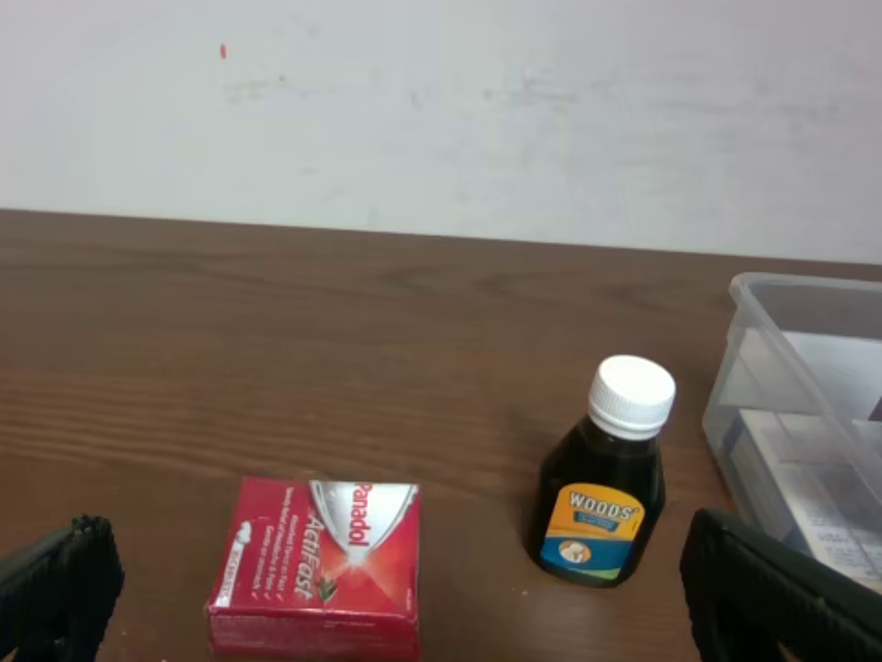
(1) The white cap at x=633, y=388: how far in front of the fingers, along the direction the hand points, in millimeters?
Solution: 126 mm
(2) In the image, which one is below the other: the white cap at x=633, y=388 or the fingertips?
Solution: The fingertips
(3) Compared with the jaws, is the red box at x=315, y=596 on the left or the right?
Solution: Left
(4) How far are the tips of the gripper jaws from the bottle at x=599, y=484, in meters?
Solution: 0.178 m
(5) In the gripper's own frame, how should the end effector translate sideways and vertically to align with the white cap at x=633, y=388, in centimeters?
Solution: Right 9.5 cm, down 4.8 cm
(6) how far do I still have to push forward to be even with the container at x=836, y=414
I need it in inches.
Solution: 5.5 in
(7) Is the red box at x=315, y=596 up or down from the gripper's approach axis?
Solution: Down
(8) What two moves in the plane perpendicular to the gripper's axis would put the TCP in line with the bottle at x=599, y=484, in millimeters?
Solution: Right 89 mm, down 92 mm
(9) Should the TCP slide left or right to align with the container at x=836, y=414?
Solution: Right
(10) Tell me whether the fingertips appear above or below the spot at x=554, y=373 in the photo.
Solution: Below
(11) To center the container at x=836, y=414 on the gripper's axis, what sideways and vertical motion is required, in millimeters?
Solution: Right 191 mm, down 69 mm
